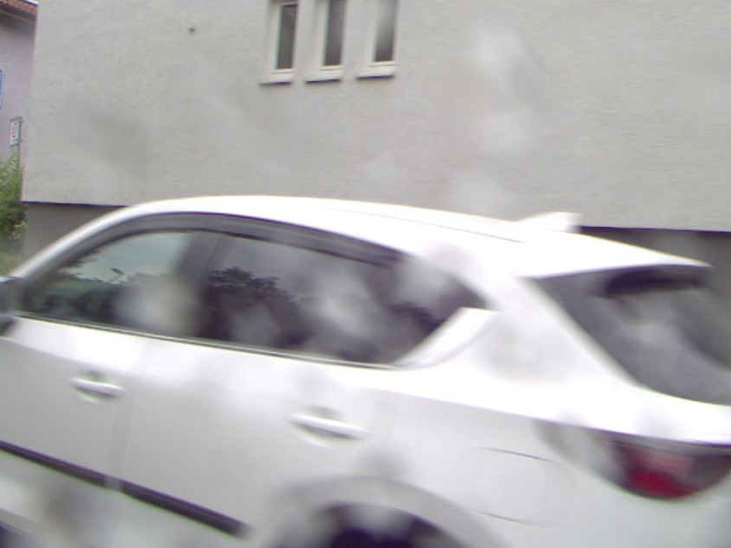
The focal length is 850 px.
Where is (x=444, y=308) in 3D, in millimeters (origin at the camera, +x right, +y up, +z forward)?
(225, -94, 2386)

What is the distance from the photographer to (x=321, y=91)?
9.37 metres

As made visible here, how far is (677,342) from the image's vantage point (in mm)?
2093

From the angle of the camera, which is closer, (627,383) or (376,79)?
(627,383)

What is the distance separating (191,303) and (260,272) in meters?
0.32

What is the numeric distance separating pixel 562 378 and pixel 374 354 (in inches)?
21.8

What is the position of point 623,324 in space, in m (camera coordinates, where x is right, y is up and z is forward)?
(0.64, -0.12, 2.08)

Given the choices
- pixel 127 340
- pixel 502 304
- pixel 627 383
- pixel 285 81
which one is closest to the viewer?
pixel 627 383

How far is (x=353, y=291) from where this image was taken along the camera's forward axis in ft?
8.41

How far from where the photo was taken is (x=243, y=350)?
8.81 ft

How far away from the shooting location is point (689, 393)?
6.75 ft

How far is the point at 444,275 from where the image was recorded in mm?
2422

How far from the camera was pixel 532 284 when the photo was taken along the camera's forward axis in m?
2.29

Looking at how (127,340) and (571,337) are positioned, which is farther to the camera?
(127,340)

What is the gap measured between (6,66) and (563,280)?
1218 inches

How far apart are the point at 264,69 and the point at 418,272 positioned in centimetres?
789

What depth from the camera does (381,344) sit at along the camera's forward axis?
244 centimetres

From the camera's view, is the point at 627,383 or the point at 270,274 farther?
the point at 270,274

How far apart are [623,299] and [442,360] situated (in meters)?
0.52

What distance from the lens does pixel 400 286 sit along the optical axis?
2483mm

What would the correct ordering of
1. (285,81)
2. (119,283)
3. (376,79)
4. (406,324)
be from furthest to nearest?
1. (285,81)
2. (376,79)
3. (119,283)
4. (406,324)

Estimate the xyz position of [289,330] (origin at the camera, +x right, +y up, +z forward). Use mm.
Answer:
(-229, -166, 2616)

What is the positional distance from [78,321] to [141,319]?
31cm
